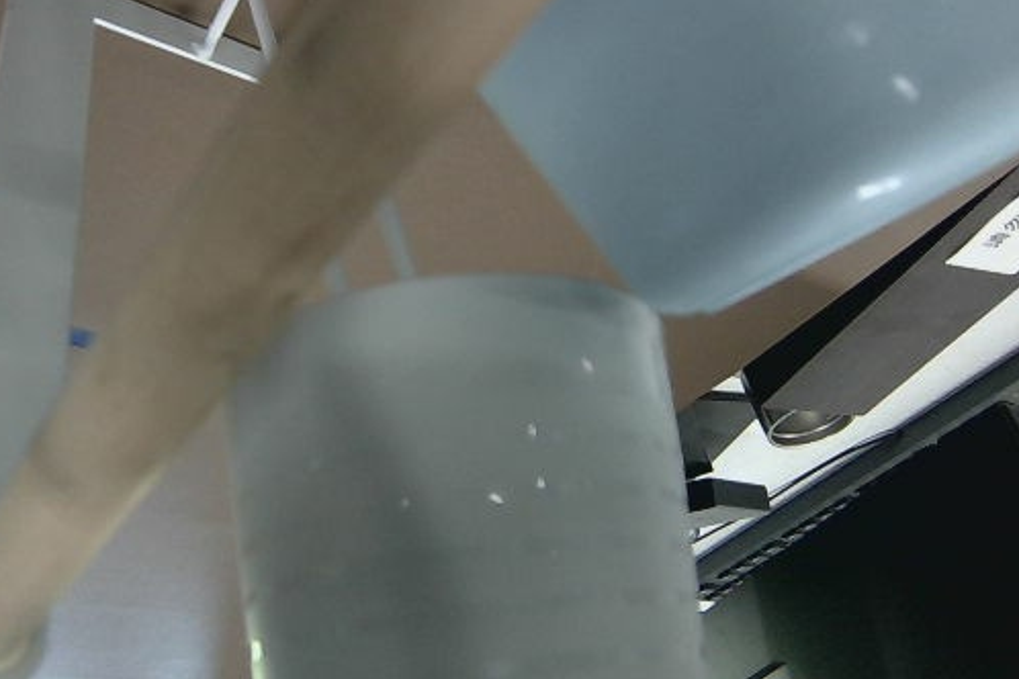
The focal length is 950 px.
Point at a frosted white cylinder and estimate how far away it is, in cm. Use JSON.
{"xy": [463, 542], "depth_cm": 10.4}
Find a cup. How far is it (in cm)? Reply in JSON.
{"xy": [770, 13], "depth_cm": 9.1}
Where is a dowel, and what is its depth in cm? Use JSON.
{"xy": [322, 236], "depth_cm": 7.2}
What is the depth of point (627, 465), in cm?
11.4
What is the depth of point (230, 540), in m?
0.486
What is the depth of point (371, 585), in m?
0.106
